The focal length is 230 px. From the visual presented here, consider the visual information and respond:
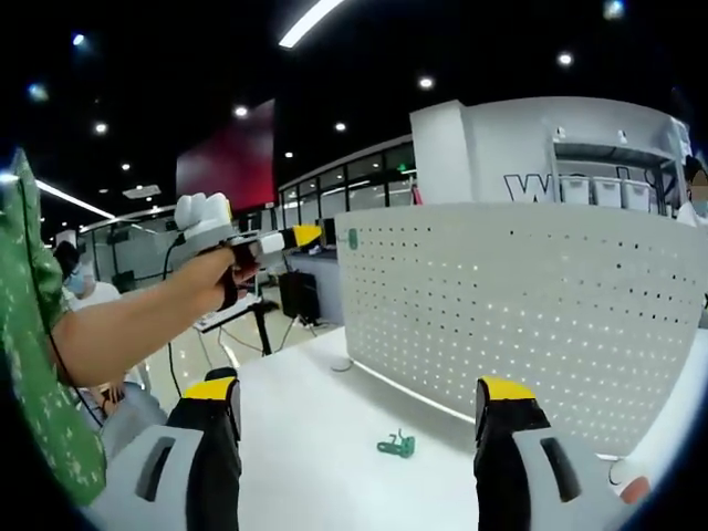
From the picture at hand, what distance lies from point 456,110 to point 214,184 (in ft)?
8.62

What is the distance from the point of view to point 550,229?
203 mm

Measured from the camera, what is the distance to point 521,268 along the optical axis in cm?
24.2

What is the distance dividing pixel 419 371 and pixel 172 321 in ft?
1.35

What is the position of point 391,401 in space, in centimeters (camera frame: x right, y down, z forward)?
(6.7, 26.0, 42.4)

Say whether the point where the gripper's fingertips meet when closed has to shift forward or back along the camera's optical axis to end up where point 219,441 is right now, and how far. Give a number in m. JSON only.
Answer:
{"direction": "back", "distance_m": 0.073}

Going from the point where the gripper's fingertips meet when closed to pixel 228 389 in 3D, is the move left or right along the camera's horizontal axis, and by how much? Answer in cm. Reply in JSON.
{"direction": "left", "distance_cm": 7.1}

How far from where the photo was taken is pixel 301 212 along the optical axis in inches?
212.96

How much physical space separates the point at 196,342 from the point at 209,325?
98.45 inches

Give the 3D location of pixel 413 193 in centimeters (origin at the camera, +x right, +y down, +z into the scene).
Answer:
(65.4, -95.8, 260.4)

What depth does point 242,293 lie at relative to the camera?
326 millimetres

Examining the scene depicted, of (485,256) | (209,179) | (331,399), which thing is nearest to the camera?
(485,256)

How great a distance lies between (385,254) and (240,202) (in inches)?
19.97

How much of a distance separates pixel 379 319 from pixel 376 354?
93mm

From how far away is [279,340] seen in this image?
2346 millimetres

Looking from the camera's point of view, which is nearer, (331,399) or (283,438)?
(283,438)

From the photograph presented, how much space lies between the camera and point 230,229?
245mm

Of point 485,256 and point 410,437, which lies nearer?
point 485,256

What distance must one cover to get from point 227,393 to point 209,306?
20.0 cm

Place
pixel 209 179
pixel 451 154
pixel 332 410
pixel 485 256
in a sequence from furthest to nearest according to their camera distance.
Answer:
1. pixel 451 154
2. pixel 209 179
3. pixel 332 410
4. pixel 485 256

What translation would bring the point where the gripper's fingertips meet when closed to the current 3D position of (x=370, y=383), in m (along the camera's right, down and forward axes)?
(0.016, 0.192, 0.359)

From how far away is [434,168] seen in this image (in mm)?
2451

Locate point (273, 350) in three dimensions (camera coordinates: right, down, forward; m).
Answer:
(-0.841, 0.763, 2.144)

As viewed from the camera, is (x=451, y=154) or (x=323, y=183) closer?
(x=451, y=154)

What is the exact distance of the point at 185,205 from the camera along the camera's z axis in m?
0.21

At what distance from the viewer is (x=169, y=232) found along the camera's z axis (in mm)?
4025

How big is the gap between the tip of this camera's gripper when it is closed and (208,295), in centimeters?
22.2
